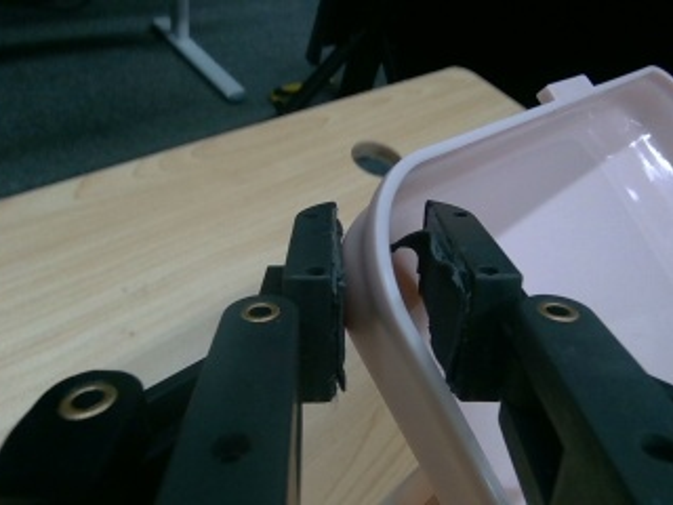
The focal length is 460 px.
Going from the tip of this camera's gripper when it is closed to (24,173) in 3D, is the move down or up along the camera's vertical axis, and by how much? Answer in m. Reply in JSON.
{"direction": "up", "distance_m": 0.198}

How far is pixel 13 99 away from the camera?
1.290 meters

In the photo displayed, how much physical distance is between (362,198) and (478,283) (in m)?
0.294

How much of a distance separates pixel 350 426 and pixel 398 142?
0.278 metres

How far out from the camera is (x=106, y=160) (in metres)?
1.226

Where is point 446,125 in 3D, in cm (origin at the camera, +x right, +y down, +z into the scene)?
(11.6, -13.3, 47.5)

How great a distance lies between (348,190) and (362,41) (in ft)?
3.814

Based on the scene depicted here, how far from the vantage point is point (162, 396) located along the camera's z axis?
0.068m

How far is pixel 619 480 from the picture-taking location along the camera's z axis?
0.046m

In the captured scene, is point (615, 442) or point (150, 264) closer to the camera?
point (615, 442)

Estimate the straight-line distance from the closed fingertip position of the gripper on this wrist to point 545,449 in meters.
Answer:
0.054

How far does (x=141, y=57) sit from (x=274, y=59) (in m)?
0.470

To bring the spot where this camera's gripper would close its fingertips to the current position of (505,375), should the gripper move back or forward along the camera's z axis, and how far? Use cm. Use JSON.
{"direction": "back", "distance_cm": 2.9}

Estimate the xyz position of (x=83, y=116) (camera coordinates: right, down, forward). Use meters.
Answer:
(-0.721, -0.386, 1.310)

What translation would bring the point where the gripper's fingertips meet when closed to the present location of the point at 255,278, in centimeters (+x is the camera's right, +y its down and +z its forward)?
(-6.4, 1.5, 18.4)

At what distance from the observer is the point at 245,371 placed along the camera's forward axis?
0.062 m

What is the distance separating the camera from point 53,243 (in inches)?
10.99

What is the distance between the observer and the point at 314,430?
24.3cm

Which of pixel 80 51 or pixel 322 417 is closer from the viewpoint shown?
pixel 322 417

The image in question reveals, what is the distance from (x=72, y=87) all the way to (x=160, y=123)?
291 mm

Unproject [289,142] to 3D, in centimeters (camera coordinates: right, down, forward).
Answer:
(-4.1, -9.5, 39.5)

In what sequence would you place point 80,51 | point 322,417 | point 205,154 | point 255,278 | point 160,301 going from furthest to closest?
point 80,51 → point 205,154 → point 255,278 → point 160,301 → point 322,417

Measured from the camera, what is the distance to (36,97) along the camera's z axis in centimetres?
131.6

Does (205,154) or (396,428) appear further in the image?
(205,154)

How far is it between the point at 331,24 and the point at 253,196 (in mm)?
1203

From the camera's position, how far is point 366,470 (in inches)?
9.28

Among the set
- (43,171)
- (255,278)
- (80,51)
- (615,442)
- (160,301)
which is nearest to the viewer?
(615,442)
